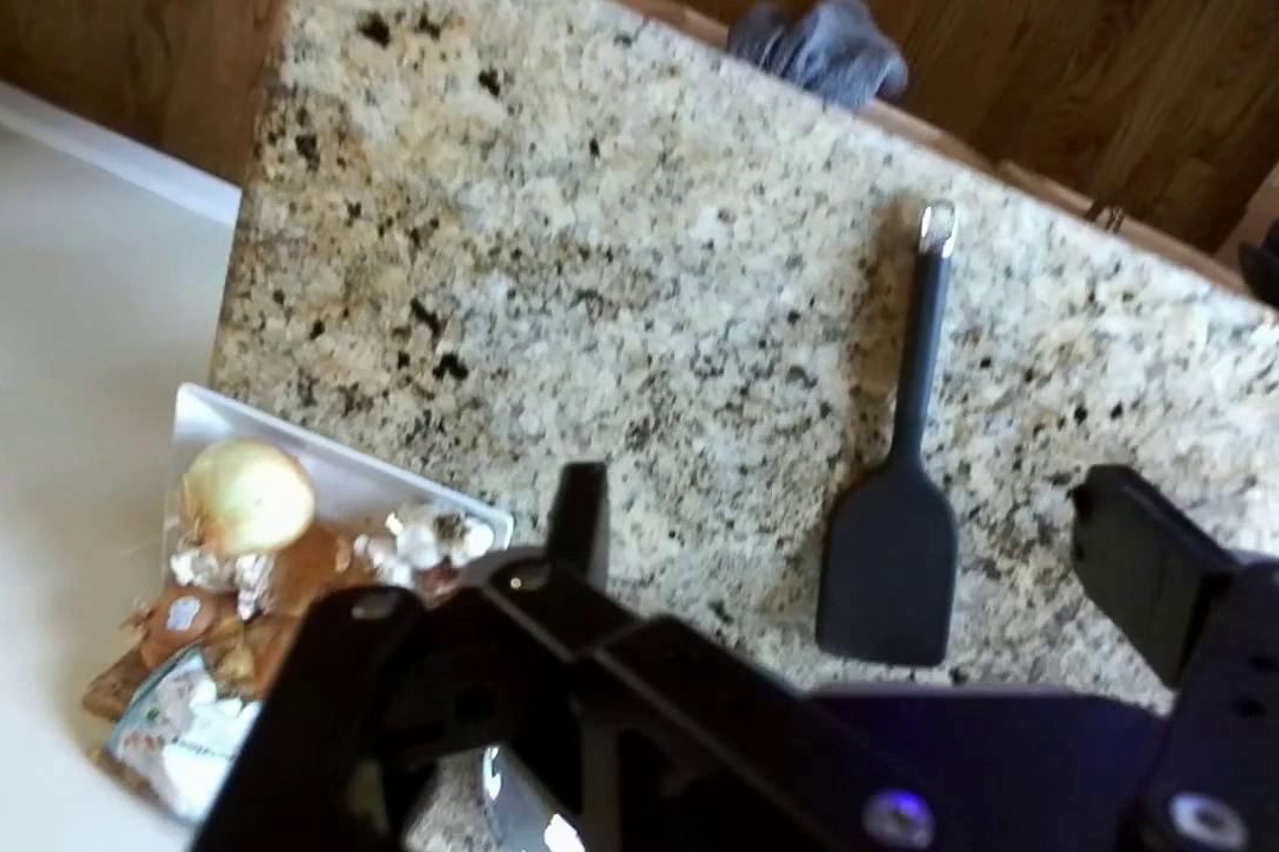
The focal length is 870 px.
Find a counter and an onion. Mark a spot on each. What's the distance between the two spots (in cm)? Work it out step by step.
Counter: at (655, 356), depth ≈ 60.8 cm
Onion: at (249, 495), depth ≈ 62.1 cm
Difference in the image plane ≈ 30.7 cm
Depth difference = 62.1 - 60.8 = 1.3 cm
Total distance = √(difference in the image plane² + depth difference²) = √(30.7² + 1.3²) = 30.7 cm
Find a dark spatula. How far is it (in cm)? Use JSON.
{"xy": [893, 568], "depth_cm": 62.3}
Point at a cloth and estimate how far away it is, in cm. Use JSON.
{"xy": [828, 52], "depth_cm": 63.5}
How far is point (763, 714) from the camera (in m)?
0.084
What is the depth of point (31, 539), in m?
0.828
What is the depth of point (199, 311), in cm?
123.9
